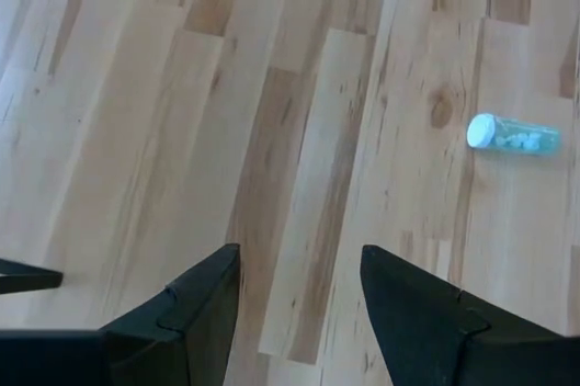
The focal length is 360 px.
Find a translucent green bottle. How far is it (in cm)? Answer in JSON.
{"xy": [498, 133], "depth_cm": 27.4}
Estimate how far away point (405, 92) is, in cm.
30.3
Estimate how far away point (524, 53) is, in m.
0.311
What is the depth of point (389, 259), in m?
0.094
